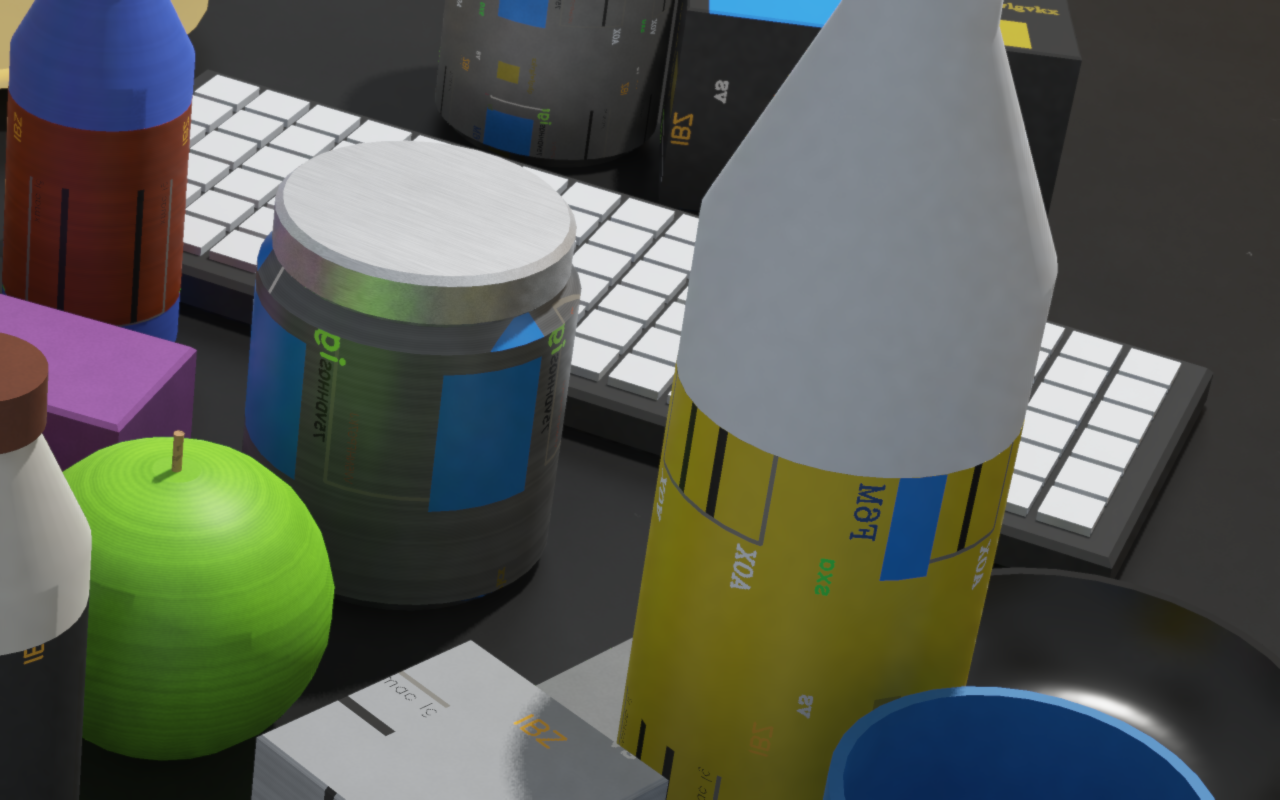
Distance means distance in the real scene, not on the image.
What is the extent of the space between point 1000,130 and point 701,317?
0.242 ft

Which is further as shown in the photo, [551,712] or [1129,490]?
[1129,490]

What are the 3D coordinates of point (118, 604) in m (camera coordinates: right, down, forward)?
(-0.121, 0.048, 0.745)

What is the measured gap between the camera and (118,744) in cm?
76.5

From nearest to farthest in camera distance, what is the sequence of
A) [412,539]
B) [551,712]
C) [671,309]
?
1. [551,712]
2. [412,539]
3. [671,309]

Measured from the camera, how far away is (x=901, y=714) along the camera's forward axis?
2.189ft

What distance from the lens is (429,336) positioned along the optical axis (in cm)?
81.2

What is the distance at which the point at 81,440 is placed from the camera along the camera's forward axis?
0.858 metres

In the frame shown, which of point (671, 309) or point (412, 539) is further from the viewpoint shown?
point (671, 309)

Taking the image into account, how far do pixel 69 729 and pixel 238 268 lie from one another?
0.295 meters

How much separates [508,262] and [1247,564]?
10.05 inches

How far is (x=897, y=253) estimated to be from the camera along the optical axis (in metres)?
0.638

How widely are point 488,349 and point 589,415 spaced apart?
130 mm

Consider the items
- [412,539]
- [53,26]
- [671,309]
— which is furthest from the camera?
[671,309]

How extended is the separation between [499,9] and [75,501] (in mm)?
411

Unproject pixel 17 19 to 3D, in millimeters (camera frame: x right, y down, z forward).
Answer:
(-220, -135, 1134)

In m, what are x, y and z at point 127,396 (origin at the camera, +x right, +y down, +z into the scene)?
(-0.139, -0.001, 0.866)

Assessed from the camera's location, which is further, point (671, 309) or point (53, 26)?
point (671, 309)

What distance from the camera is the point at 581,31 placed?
1.066 metres

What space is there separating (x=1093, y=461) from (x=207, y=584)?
1.001 ft

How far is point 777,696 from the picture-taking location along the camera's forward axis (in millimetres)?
687

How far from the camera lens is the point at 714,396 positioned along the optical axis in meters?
0.667

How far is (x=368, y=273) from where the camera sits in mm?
805
